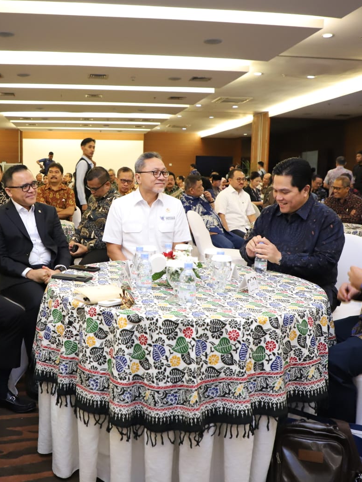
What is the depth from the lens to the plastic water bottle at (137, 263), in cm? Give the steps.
Edges: (140, 246), (132, 279)
True span across the view: about 17.2 cm
Span in the image = sqrt((140 - 132)^2 + (279 - 246)^2) = 34 px
Focal length: about 470 px
Distance from the camera = focal length * true span / span in the image = 470 * 17.2 / 34 = 237.8 cm
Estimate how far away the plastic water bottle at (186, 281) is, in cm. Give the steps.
Edges: (188, 261), (185, 305)
True span across the view: about 18.6 cm
Span in the image = sqrt((188 - 185)^2 + (305 - 261)^2) = 44 px
Distance from the camera = focal length * true span / span in the image = 470 * 18.6 / 44 = 198.7 cm
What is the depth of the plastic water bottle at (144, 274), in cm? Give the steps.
Edges: (144, 251), (144, 292)
True span across the view: about 19.4 cm
Span in the image = 292 - 251 = 41 px
Distance from the camera = focal length * true span / span in the image = 470 * 19.4 / 41 = 222.4 cm
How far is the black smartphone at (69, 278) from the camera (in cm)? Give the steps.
Edges: (51, 275), (91, 279)
True span across the view: about 20.5 cm
Span in the image = sqrt((91 - 51)^2 + (279 - 275)^2) = 40 px
Distance from the camera = focal length * true span / span in the image = 470 * 20.5 / 40 = 240.9 cm
